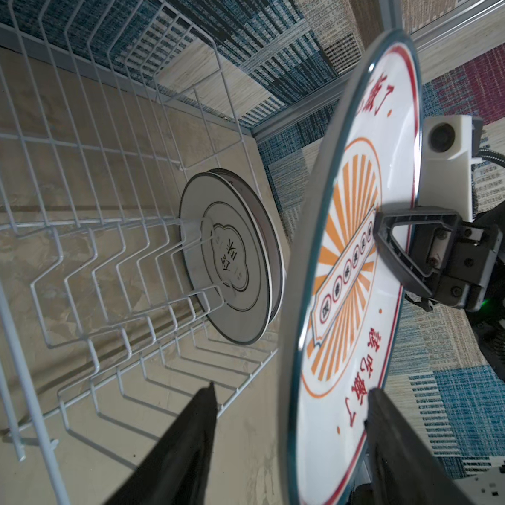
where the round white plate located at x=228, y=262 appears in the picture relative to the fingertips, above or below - above
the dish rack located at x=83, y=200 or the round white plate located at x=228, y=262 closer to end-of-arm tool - the round white plate
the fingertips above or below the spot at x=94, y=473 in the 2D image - above
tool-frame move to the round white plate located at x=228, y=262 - left 8.1 cm, down 9.4 cm, forward 24.5 cm
